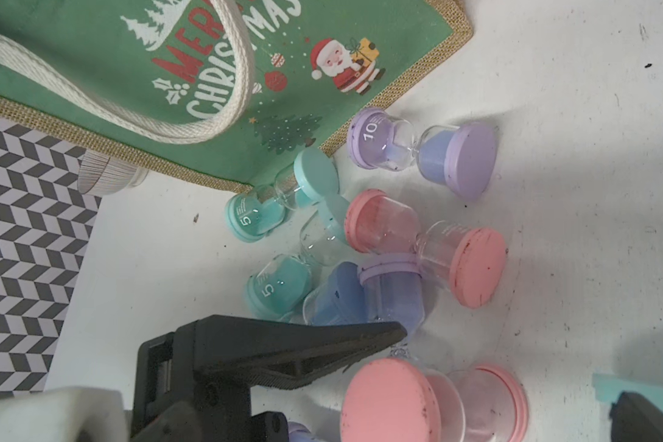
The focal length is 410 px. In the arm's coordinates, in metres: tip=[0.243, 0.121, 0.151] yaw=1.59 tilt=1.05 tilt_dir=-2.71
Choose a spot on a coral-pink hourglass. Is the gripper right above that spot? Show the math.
Coral-pink hourglass: at (388, 427)
Spot straight below the gripper: (557, 417)
Offset right in the picture ≈ -0.039 m
Offset up in the picture ≈ -0.002 m
Picture right, in the arm's axes = (cos(yaw), sin(yaw)) = (cos(1.59), sin(1.59)) = (-0.019, 1.000)
Picture up, in the arm's axes = (-sin(yaw), cos(yaw)) = (-1.000, -0.019)
Move = offset right × picture right + offset up × picture up = -0.039 × (-0.019, 1.000) + (-0.002) × (-1.000, -0.019) = (0.003, -0.039) m
Goal = tip + move = (0.243, 0.121) + (0.003, -0.039) = (0.246, 0.082) m
Distance to move = √(0.003² + (-0.039)²) = 0.039 m
Lined up (within 0.02 m)? 0.039 ≥ 0.02, so no
